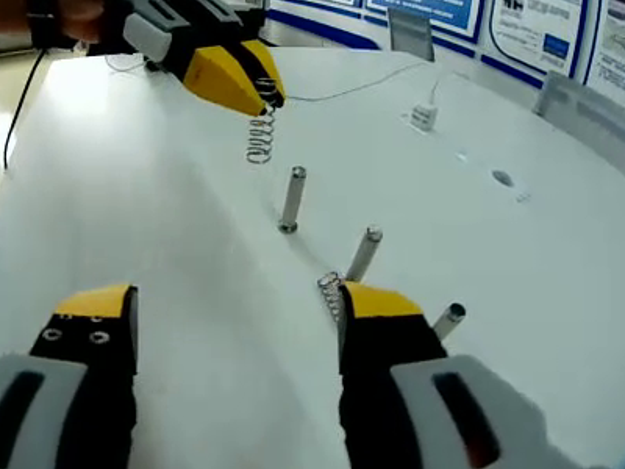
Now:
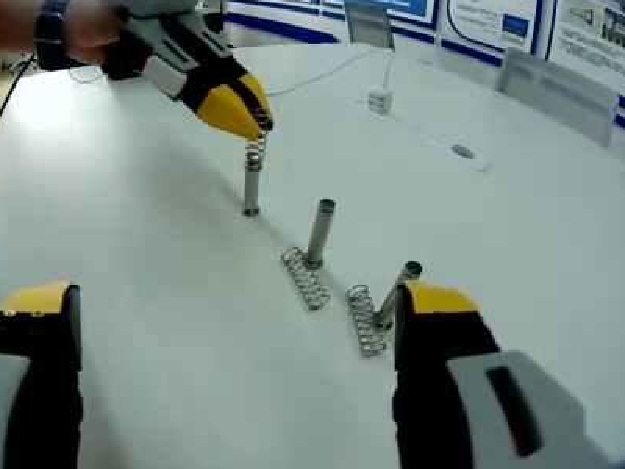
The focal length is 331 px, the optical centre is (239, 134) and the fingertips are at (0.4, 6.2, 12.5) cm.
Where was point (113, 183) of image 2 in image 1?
[141, 179]
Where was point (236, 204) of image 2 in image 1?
[274, 217]
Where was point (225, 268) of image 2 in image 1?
[256, 286]
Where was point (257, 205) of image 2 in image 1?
[295, 221]
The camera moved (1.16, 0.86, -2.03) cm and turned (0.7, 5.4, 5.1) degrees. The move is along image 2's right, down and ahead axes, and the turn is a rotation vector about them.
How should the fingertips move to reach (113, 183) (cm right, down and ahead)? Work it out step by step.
Same point in image 1: (141, 179)
Lens distortion: too large to triangulate
Depth by eye: about 31.4 cm
Right of the camera: about -12.7 cm
Down from the camera: about 5.0 cm
Offset = (right, down, depth) - fingertips = (-12.7, 5.0, 31.4) - (0.4, 6.2, 12.5) = (-13.1, -1.2, 18.9) cm
If I closed now, would that point be between the fingertips? no
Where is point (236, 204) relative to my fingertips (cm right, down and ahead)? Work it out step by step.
Same point in image 1: (274, 217)
Lens distortion: too large to triangulate
Depth by eye: about 29.7 cm
Right of the camera = (x - centre x) * depth / focal length = (236 - 239) * 29.7 / 331 = -0.3 cm
Down from the camera = (y - centre y) * depth / focal length = (204 - 134) * 29.7 / 331 = 6.3 cm
Offset = (right, down, depth) - fingertips = (-0.3, 6.3, 29.7) - (0.4, 6.2, 12.5) = (-0.7, 0.1, 17.2) cm
If I closed now, would that point be between the fingertips? no
